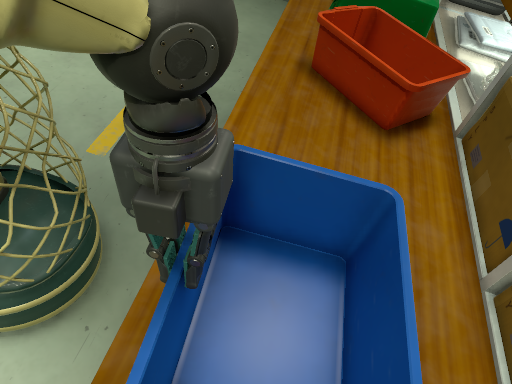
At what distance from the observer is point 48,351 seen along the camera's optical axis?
1.259m

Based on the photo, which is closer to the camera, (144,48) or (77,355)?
(144,48)

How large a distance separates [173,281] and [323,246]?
28.3cm

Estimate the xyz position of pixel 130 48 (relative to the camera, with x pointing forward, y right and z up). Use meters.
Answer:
(0.187, -0.060, 0.068)

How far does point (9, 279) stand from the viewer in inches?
43.35

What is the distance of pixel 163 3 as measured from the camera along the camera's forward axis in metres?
0.183

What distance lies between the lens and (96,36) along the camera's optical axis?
0.178 m

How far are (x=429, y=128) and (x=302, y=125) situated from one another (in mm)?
352

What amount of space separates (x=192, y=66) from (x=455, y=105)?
107.3cm

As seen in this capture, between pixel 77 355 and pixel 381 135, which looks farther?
pixel 77 355

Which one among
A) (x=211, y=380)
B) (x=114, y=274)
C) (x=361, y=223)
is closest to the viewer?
(x=211, y=380)

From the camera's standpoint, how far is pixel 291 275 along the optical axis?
550mm

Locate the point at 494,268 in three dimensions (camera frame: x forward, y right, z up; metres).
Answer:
(0.684, 0.416, -0.133)

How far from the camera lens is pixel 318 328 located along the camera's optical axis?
50.5 centimetres

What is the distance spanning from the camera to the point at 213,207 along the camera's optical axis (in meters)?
0.288

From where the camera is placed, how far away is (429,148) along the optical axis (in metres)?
0.943

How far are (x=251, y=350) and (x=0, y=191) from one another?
48.15 inches

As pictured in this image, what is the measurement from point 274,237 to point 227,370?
201 millimetres

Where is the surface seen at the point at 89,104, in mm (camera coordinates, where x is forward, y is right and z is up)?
(2083, -885, 465)

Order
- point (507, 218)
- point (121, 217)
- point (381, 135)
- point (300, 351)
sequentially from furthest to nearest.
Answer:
point (121, 217) > point (381, 135) > point (507, 218) > point (300, 351)

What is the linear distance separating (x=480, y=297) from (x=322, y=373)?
1.225 feet

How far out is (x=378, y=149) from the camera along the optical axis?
2.951 feet

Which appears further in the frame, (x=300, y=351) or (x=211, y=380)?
(x=300, y=351)
